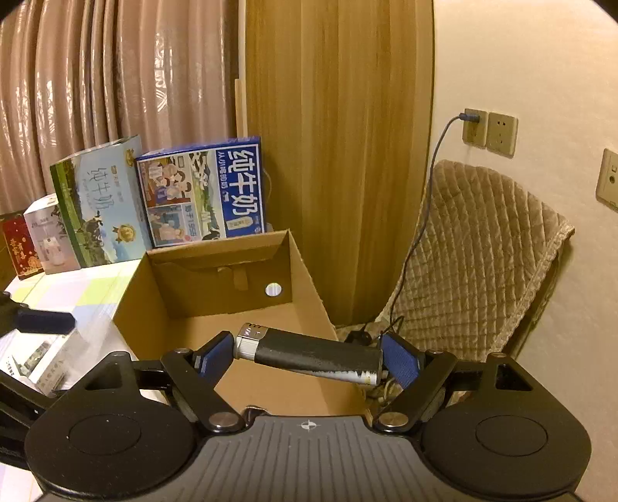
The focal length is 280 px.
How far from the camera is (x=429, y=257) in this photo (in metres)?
0.716

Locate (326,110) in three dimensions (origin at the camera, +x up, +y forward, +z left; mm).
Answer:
(383, 633, -46)

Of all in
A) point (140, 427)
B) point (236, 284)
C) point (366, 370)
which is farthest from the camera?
point (236, 284)

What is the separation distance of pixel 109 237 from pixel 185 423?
0.663m

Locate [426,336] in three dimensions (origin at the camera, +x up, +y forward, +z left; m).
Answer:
(-0.186, 0.717, -0.319)

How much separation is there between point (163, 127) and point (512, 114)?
56.27 inches

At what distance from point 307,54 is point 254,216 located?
41.5 cm

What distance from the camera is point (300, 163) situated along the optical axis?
2.270 ft

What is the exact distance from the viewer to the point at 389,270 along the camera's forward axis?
3.107 ft

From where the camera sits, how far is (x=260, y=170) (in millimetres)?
577

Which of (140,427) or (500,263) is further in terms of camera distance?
(500,263)

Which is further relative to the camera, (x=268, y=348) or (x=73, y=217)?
(x=73, y=217)

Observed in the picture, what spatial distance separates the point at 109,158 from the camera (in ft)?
1.511

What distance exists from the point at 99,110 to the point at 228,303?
1.405 meters

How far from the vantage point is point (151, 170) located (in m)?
0.537

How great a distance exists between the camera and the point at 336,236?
2.712 feet

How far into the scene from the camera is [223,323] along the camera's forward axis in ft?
1.414
